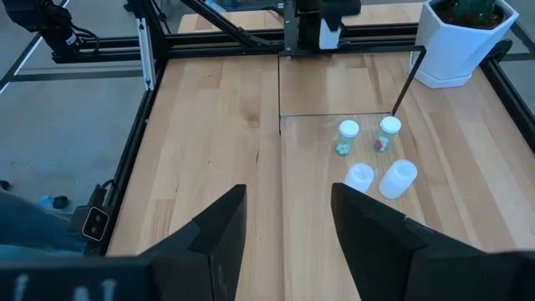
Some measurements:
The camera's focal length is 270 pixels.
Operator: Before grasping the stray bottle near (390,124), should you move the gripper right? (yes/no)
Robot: yes
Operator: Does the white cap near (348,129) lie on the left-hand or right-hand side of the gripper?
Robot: right
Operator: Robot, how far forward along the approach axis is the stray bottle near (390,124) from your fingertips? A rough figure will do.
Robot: 283 mm
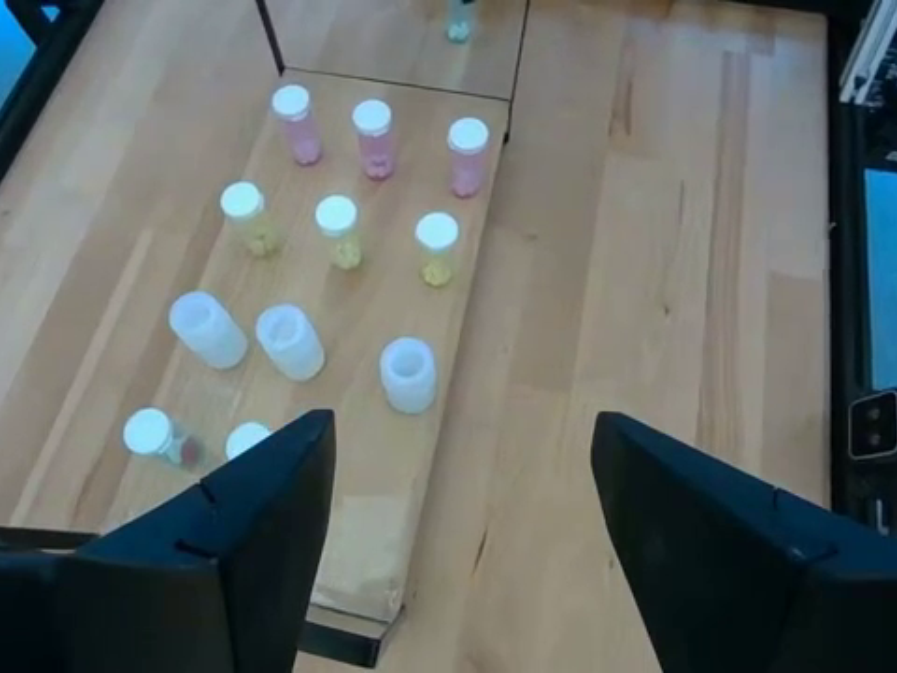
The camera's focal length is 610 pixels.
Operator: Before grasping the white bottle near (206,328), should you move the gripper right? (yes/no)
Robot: no
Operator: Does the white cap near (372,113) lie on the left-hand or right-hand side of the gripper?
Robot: left
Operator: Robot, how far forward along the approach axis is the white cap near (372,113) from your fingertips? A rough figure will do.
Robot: 356 mm
